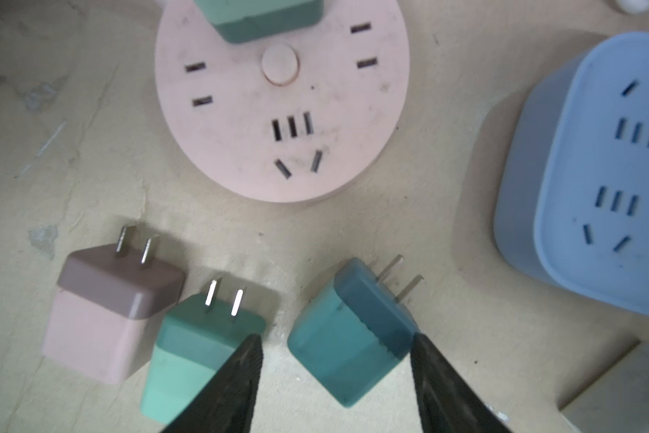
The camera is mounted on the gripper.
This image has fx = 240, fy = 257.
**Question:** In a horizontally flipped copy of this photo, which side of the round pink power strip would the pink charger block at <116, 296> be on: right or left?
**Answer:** right

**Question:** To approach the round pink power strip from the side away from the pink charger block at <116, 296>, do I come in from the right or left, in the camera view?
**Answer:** right

